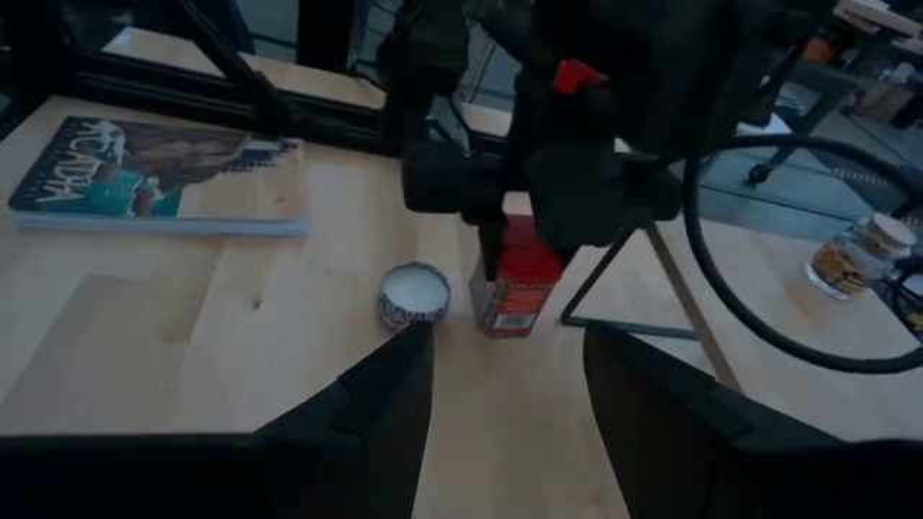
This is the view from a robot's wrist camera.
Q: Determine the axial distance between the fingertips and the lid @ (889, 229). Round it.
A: 22 cm
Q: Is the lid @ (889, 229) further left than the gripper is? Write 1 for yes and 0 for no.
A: 0
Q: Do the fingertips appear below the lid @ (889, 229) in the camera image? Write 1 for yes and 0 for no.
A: 1
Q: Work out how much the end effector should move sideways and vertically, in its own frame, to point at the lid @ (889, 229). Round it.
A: 29 cm right, 4 cm down
